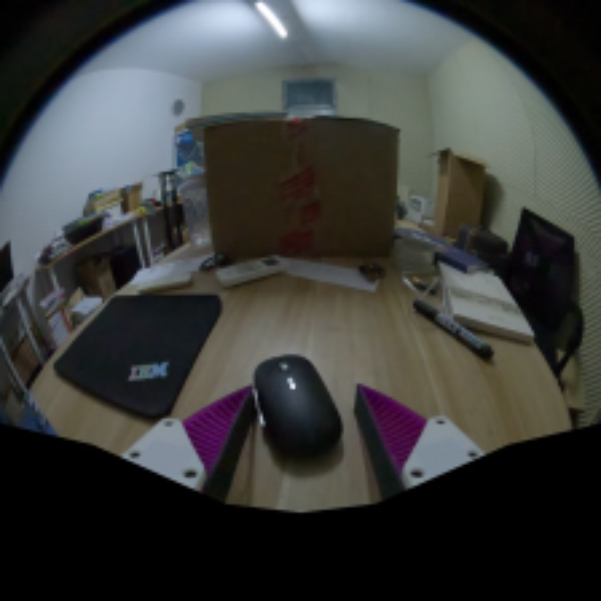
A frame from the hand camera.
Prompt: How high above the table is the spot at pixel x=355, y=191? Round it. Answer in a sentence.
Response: It's 6 inches up.

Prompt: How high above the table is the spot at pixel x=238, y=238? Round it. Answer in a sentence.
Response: It's 2 inches up.

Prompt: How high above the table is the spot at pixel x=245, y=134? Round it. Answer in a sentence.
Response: It's 11 inches up.

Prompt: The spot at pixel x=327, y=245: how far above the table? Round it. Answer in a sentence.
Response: It's 1 inch up.

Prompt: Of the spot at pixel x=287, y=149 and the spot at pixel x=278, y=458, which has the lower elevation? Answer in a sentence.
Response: The spot at pixel x=278, y=458 is lower.

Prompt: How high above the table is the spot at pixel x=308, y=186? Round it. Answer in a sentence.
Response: Its height is 6 inches.

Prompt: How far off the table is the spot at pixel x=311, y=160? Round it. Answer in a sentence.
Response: It's 8 inches up.

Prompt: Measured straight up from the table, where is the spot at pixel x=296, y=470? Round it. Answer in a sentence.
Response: Its height is 0 inches.

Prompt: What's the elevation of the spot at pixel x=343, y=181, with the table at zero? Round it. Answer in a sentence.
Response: It's 7 inches up.

